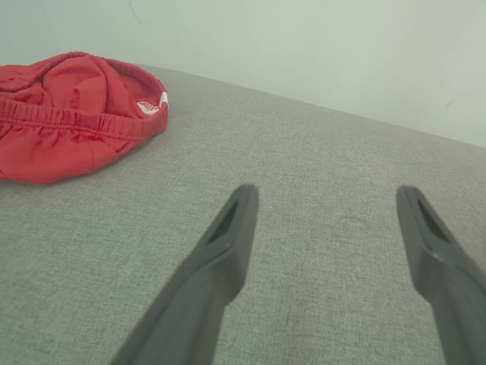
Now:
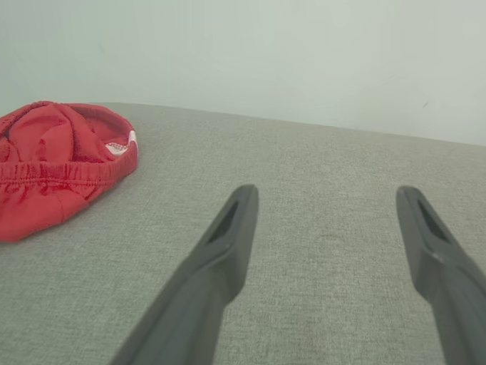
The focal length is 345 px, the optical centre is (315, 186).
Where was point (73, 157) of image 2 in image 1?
[106, 110]
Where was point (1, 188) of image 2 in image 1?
[34, 131]
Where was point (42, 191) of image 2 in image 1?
[74, 139]
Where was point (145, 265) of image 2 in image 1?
[171, 223]
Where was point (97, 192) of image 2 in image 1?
[128, 147]
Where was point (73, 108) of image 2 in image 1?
[108, 63]
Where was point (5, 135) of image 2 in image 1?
[39, 80]
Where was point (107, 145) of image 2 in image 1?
[139, 104]
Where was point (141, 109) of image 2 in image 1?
[168, 74]
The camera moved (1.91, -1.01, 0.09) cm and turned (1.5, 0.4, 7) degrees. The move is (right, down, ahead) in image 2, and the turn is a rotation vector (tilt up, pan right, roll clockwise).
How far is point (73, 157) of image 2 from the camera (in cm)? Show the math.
Match in image 1: (106, 110)
Lens distortion: small
With the camera's turn undone = (106, 110) rotated by (-1.5, -0.4, -7) degrees = (96, 145)
Disparity in x = 96 - 73 = 23 px
Pixels from centre = 96 - 315 = -219 px
Depth = (focal length * move right - pixels from centre * move ahead) / disparity = (345 * 1.91 - (-219) * 0.09) / 23 = (658.95 - (-19.71)) / 23 = 678.66 / 23 = 29.5 cm
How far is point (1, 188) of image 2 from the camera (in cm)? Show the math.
Match in image 1: (34, 131)
Lens distortion: too large to triangulate
Estimated depth ~ 23.2 cm
